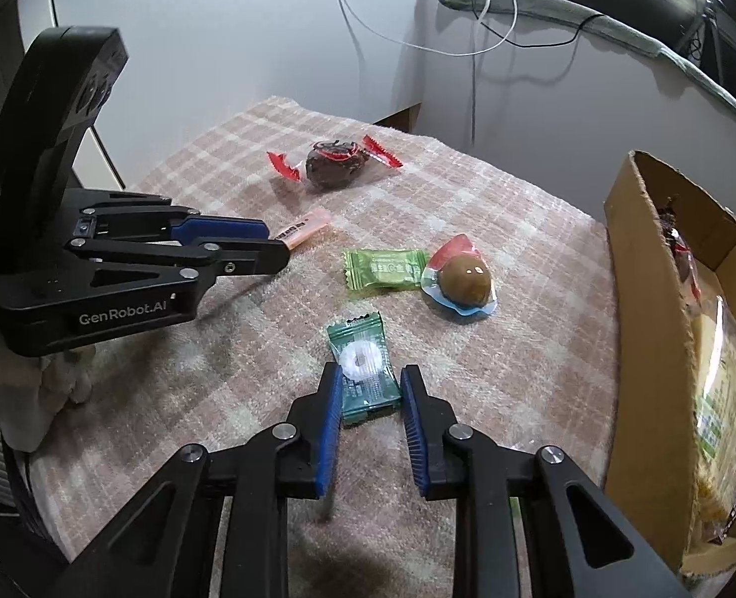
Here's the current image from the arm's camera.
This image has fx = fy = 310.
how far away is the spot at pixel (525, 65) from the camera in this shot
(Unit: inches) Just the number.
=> 15.0
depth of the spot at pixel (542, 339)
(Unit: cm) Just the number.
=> 13.4
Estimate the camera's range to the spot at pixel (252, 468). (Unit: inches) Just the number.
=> 2.5
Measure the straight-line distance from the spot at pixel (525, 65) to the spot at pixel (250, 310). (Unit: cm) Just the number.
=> 59.8
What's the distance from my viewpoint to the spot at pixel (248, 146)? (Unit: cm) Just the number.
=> 25.2
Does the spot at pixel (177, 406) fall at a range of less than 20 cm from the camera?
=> Yes
